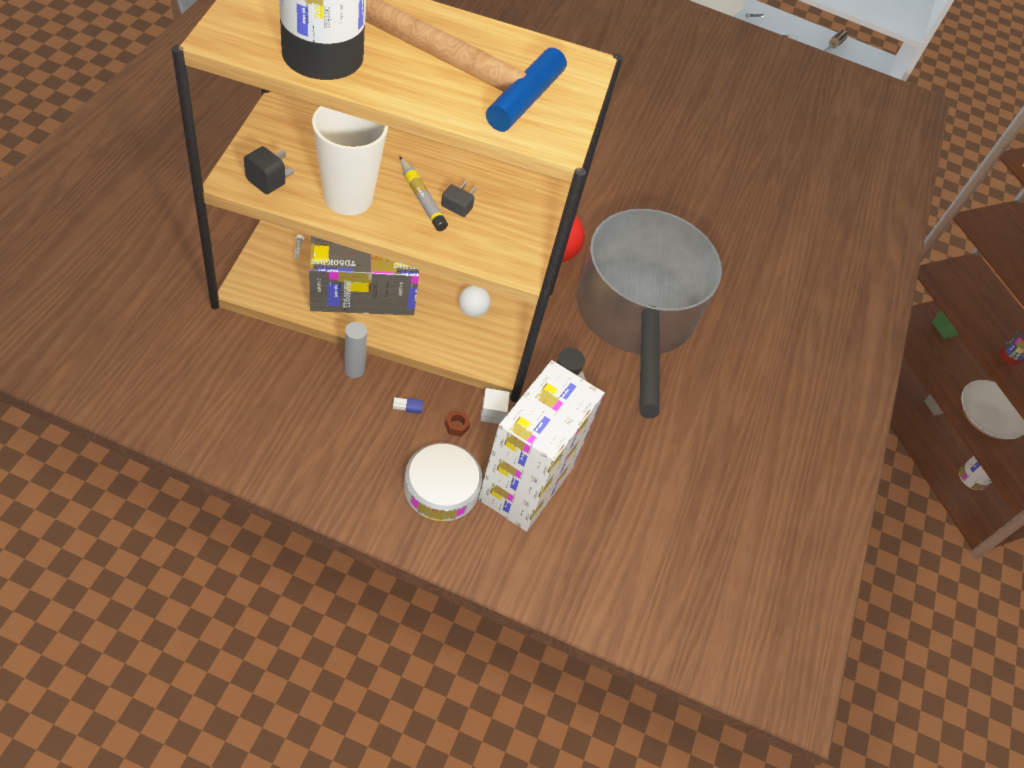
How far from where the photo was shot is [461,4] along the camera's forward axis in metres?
1.613

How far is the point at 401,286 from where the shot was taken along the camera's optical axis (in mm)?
1159

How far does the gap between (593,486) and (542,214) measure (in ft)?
1.044

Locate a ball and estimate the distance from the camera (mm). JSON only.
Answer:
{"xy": [474, 301], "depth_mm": 1190}

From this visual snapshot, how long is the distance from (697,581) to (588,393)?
258 millimetres

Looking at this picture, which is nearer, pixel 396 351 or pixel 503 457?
pixel 503 457

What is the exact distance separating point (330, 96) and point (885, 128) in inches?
42.43

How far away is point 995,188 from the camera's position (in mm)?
2816

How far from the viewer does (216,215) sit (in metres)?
1.270

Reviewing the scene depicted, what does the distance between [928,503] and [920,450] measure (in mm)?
135

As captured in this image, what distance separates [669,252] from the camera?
4.307 feet

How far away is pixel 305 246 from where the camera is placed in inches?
48.95

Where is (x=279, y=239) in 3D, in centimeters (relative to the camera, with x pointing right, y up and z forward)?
(-29.8, 18.5, 124.3)

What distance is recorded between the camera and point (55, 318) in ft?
3.745

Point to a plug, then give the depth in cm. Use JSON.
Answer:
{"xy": [458, 199], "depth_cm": 105.3}

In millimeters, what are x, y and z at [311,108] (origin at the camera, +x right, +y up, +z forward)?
(-234, 321, 1129)

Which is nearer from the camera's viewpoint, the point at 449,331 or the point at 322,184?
the point at 322,184

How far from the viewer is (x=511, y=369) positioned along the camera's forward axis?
1185mm
